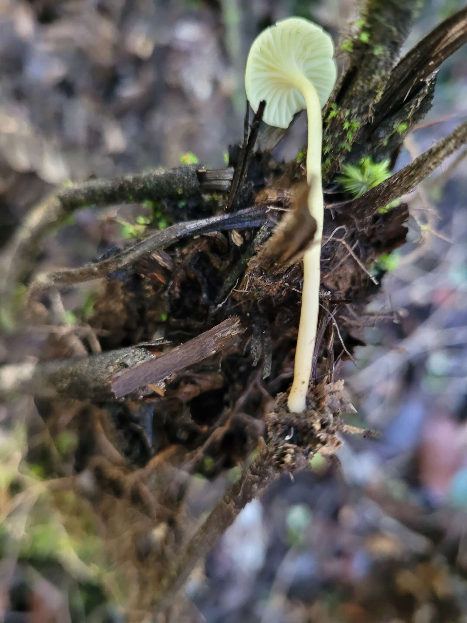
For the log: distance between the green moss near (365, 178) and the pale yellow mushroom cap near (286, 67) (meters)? 0.023 m.
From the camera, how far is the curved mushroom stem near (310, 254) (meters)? 0.061 m.
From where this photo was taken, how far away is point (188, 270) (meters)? 0.074 m.
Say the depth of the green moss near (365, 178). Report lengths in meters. 0.067 m.
